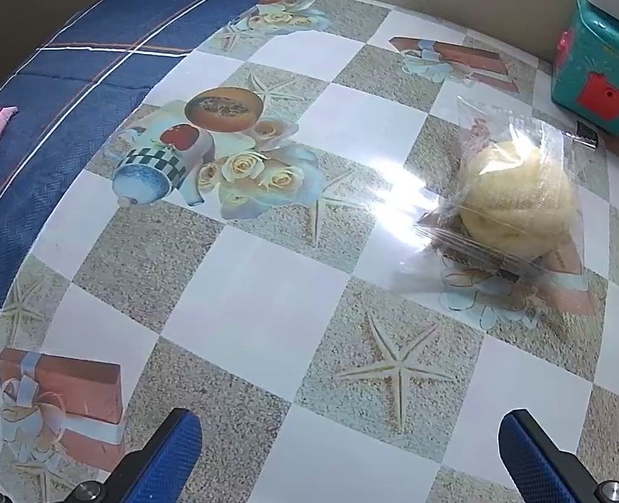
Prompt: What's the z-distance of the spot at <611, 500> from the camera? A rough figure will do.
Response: 5 centimetres

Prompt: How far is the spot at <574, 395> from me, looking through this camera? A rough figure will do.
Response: 13 centimetres

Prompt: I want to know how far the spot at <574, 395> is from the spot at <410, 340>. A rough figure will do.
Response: 9 centimetres

